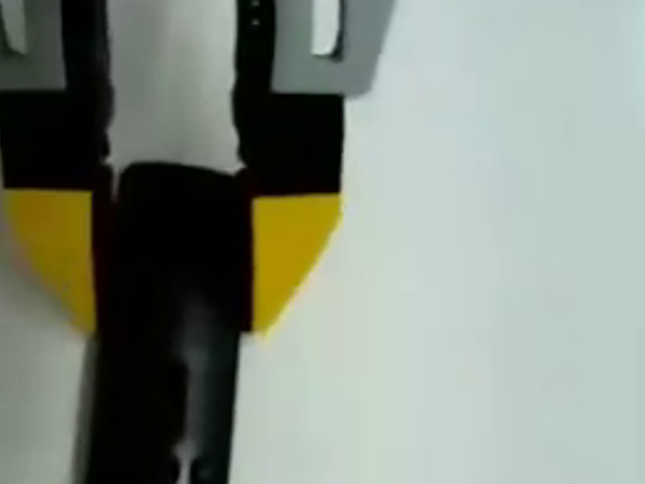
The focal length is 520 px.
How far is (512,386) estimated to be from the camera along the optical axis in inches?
6.86

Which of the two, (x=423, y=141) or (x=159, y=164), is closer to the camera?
(x=159, y=164)

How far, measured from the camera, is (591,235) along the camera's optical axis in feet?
0.682

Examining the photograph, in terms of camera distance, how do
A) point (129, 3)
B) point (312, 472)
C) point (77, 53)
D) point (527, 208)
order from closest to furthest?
point (77, 53) → point (312, 472) → point (129, 3) → point (527, 208)

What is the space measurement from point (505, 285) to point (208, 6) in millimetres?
151

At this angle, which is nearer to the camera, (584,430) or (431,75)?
(584,430)

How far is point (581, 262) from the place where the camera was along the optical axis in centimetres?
20.1

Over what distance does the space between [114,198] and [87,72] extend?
4.9 centimetres

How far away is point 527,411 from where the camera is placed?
0.174 m

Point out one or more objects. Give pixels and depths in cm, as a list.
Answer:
- remote [164, 401]: 12.6 cm

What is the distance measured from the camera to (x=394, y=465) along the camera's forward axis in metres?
0.153

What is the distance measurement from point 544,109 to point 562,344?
0.337 ft

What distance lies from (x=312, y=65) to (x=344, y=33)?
10 mm

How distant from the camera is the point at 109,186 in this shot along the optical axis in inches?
4.98

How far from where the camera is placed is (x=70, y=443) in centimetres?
12.6

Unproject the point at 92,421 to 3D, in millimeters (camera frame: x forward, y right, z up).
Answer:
(123, -59, -48)

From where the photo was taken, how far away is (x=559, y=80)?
0.234 meters

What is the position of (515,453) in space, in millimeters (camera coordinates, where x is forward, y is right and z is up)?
(168, 73, -70)
